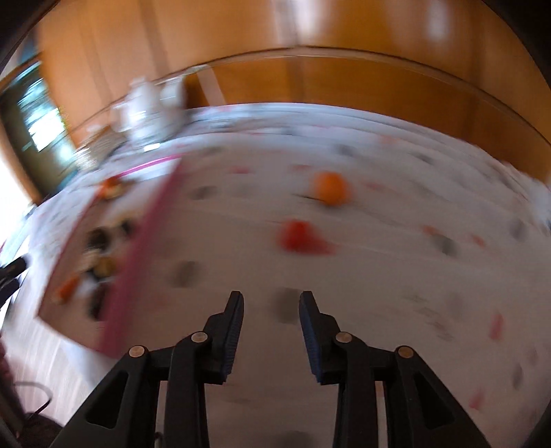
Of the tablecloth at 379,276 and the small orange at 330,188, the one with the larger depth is the small orange.
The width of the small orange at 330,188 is 0.039 m.
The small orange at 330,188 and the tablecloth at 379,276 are 0.100 m apart.
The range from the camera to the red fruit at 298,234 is 0.182 m.
